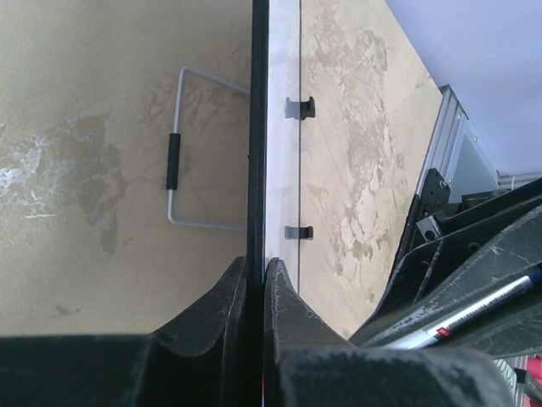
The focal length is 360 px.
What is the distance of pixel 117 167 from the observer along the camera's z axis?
314 millimetres

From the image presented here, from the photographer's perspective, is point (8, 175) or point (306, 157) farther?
point (306, 157)

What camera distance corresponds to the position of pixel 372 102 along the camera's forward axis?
0.560 metres

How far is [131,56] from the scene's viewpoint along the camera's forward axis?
0.330 m

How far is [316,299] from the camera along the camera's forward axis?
0.447m

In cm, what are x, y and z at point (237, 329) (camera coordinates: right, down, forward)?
(-0.8, 3.0, 8.7)

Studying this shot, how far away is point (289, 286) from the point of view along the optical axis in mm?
110

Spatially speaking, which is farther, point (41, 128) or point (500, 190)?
point (500, 190)

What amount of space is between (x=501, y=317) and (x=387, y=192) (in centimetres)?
43.6

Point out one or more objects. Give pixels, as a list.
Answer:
- wire stand (174, 161)

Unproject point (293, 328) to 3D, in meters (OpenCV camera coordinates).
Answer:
(0.005, 0.027, 0.079)

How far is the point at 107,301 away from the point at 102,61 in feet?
0.665

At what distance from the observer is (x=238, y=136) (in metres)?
0.396

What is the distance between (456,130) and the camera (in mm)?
724

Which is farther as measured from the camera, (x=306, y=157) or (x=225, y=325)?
(x=306, y=157)

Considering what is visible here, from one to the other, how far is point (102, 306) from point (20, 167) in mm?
123

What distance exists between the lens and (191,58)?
1.208 ft

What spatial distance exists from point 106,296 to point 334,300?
280 mm
